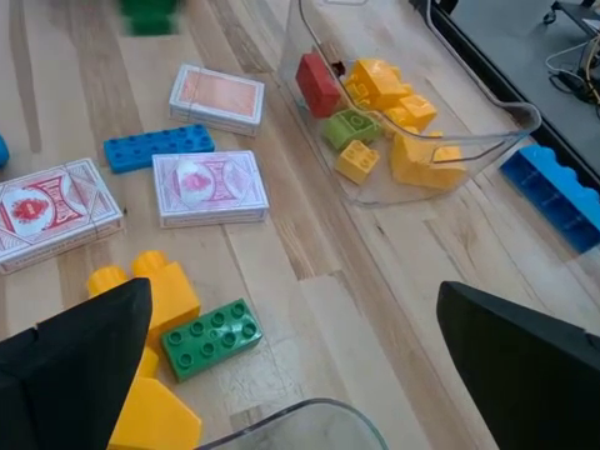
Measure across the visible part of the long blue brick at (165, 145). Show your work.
True size ≈ 9.7 cm
Edge pixels: (105, 158), (210, 137)
Size in pixels = √((210 − 105)² + (158 − 137)²) = 107 px
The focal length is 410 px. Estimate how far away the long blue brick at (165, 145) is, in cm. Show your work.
Distance from the camera = focal length × true size / size in pixels = 410 × 9.7 / 107 = 37.2 cm
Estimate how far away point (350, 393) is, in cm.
29.7
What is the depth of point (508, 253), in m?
0.410
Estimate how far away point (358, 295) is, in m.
0.345
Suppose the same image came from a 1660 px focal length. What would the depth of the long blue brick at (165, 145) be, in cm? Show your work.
Distance from the camera = focal length × true size / size in pixels = 1660 × 9.7 / 107 = 150.5 cm
